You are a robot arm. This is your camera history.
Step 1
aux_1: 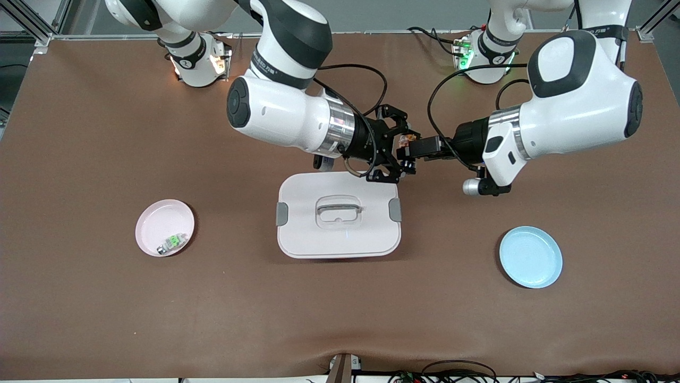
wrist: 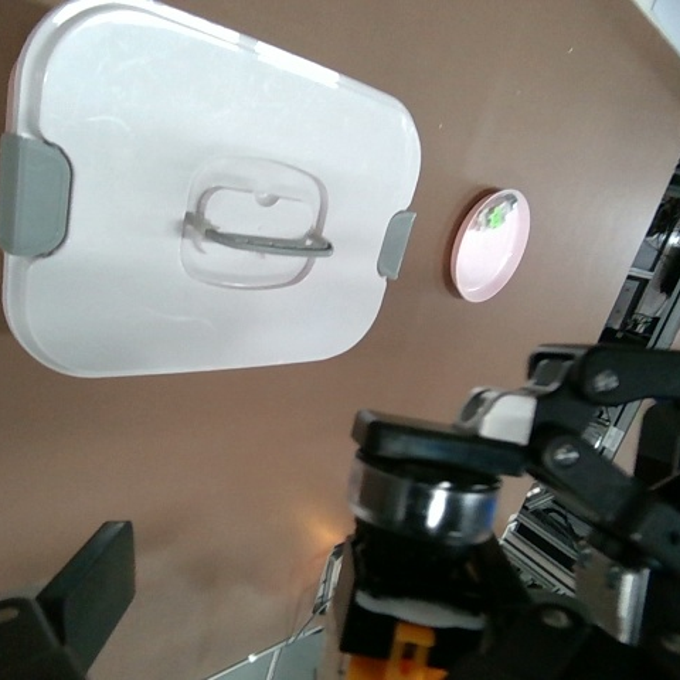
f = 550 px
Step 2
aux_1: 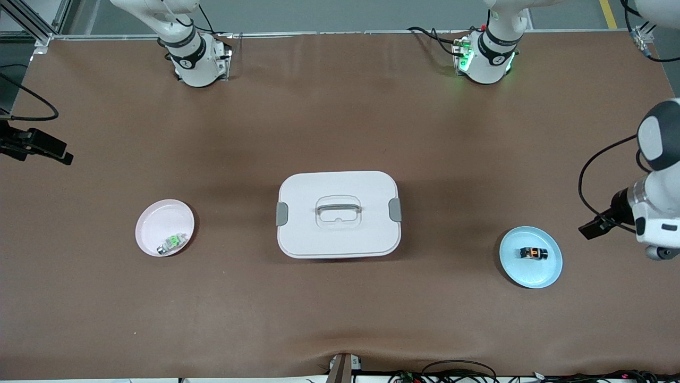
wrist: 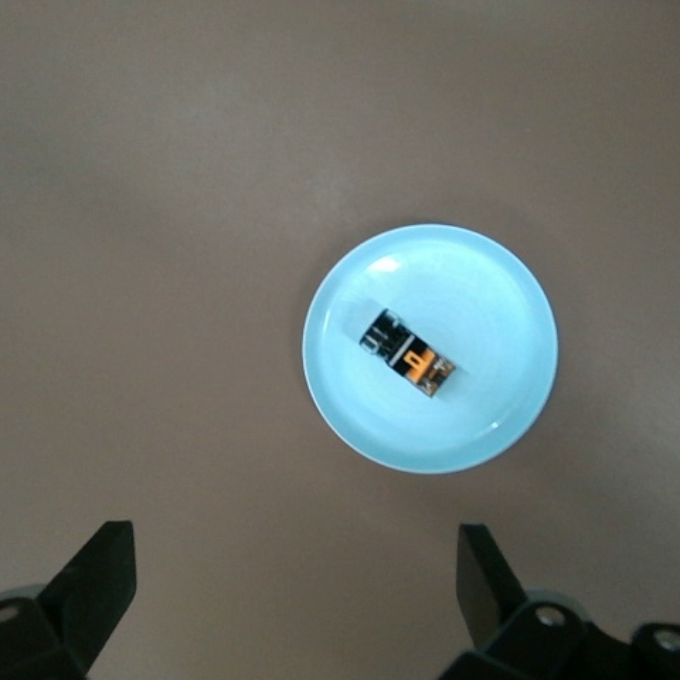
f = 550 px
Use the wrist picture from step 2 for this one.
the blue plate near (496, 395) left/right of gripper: right
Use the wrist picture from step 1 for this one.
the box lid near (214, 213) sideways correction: left: 0.071 m
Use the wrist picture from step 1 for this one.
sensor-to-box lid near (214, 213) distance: 0.384 m
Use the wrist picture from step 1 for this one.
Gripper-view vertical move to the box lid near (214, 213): up
